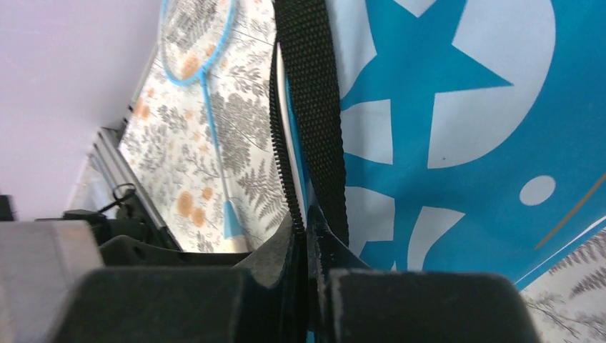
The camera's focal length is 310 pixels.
Distance, the surface at <66, 122> to the surface at <303, 224> in cm? No need to be exact. -> 72
Distance, the surface at <148, 108> to the surface at <260, 261> in cm? No need to be exact. -> 58
Distance, the surface at <186, 263> to the surface at <136, 261> in cm? No need to be exact. -> 3
Compute the depth of the surface at <136, 261> in camera coordinates. Report lengths in cm. No need to be exact. -> 13
Which is at less depth: the surface at <12, 118> or the surface at <186, 263>? -> surface at <186, 263>
